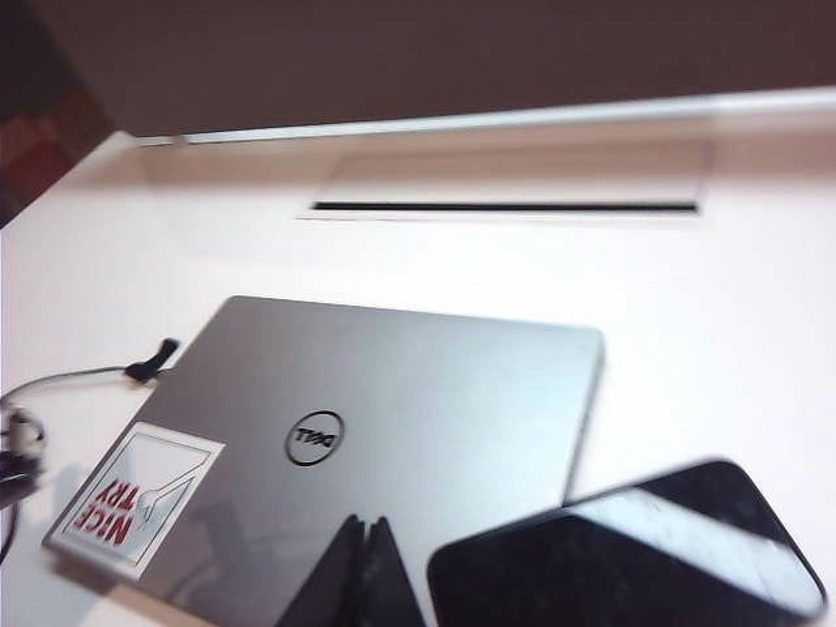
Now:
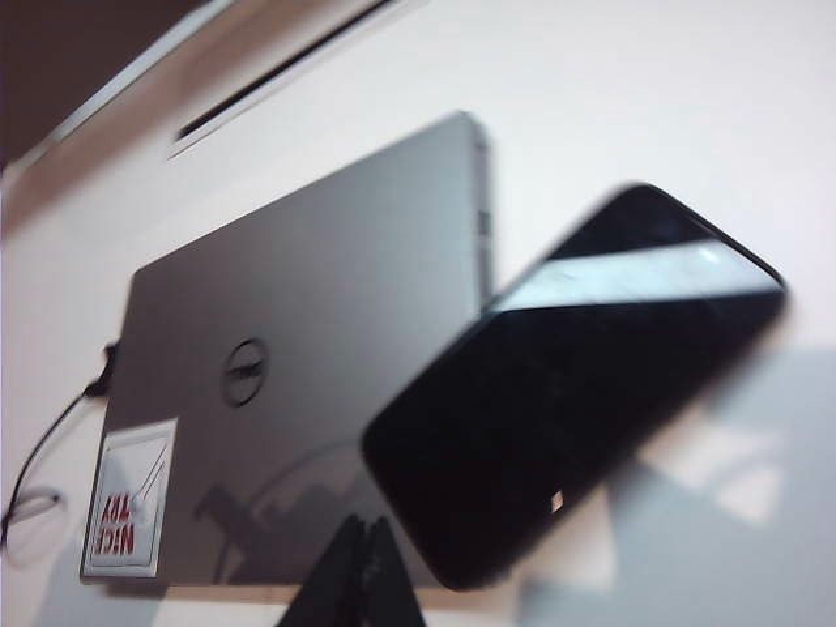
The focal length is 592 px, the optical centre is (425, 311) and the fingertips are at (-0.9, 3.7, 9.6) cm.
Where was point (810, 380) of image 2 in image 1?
out of view
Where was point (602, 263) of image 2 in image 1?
[686, 511]
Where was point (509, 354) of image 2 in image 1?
[585, 548]
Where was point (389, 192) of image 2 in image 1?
[511, 358]
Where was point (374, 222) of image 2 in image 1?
[488, 375]
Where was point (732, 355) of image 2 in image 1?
out of view
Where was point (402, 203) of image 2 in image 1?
[520, 373]
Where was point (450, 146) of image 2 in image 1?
[577, 351]
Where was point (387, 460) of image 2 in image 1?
[444, 586]
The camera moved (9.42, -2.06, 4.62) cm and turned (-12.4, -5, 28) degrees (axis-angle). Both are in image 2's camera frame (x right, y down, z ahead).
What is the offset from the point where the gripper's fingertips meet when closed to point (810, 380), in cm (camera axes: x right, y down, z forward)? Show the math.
Same point in image 1: out of view, so can't triangulate
Estimated depth ~ 19.5 cm
Right of the camera = (x - centre x) * depth / focal length = (810 - 425) * 19.5 / 592 = 12.7 cm
Down from the camera = (y - centre y) * depth / focal length = (380 - 311) * 19.5 / 592 = 2.3 cm
Offset = (right, down, depth) - fingertips = (12.7, 2.3, 19.5) - (-0.9, 3.7, 9.6) = (13.6, -1.4, 9.9) cm
Between the fingers? no
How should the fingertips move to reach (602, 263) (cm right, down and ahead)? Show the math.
Same point in image 1: (686, 511)
Lens distortion: small
Without the rotation = (686, 511) rotated by (12.4, 5, -28) degrees = (776, 228)
Disparity in x = 776 - 602 = 174 px
Pixels from centre = 776 - 425 = 351 px
Depth = (focal length * move right - pixels from centre * move ahead) / disparity = (592 * 9.42 - 351 * 4.62) / 174 = (5576.64 - 1621.62) / 174 = 3955.02 / 174 = 22.7 cm
Right of the camera = (x - centre x) * depth / focal length = (602 - 425) * 22.7 / 592 = 6.8 cm
Down from the camera = (y - centre y) * depth / focal length = (263 - 311) * 22.7 / 592 = -1.8 cm
Offset = (right, down, depth) - fingertips = (6.8, -1.8, 22.7) - (-0.9, 3.7, 9.6) = (7.7, -5.5, 13.1) cm
Between the fingers? no
